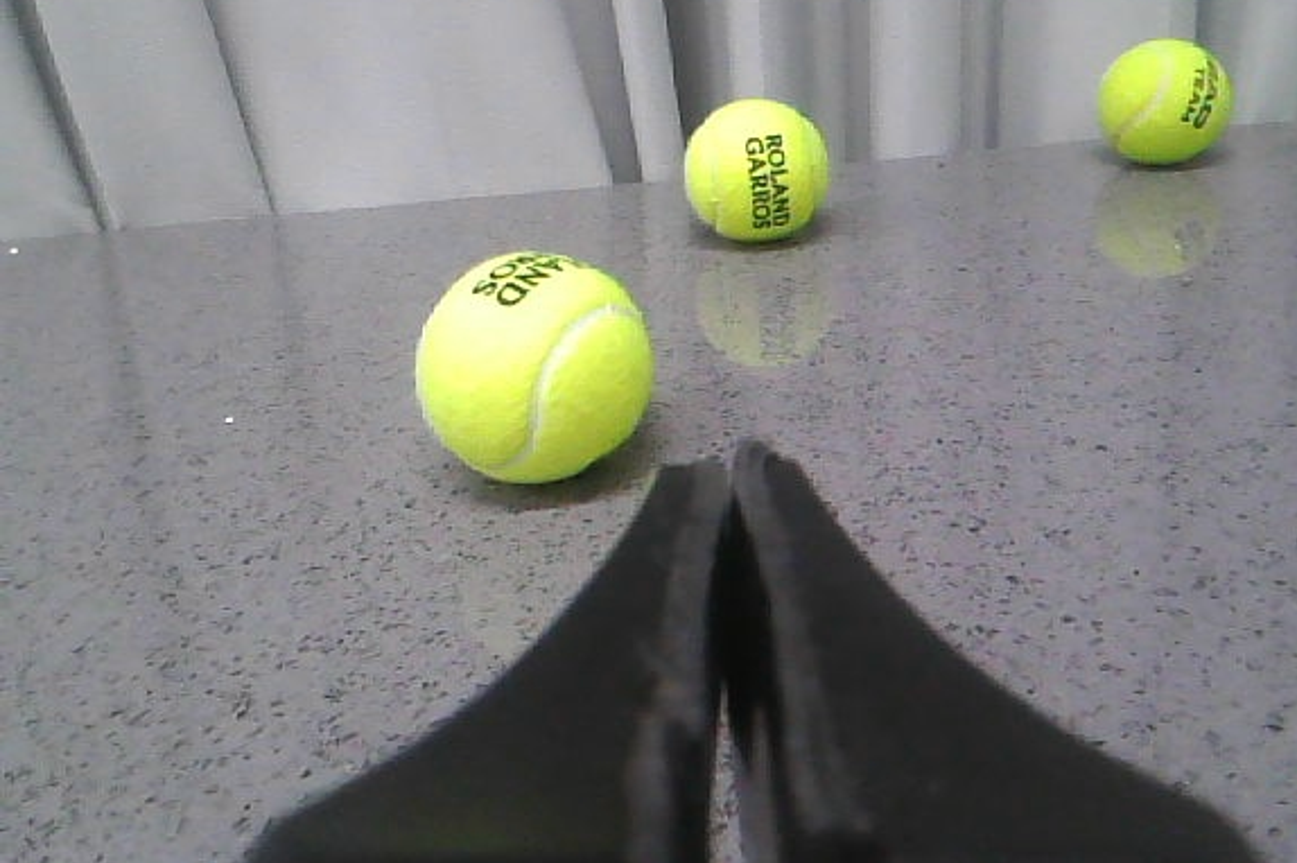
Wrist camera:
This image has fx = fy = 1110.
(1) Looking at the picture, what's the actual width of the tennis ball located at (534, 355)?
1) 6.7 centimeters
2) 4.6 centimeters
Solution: 1
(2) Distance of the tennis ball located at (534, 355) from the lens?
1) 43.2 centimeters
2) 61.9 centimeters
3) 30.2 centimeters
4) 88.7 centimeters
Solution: 3
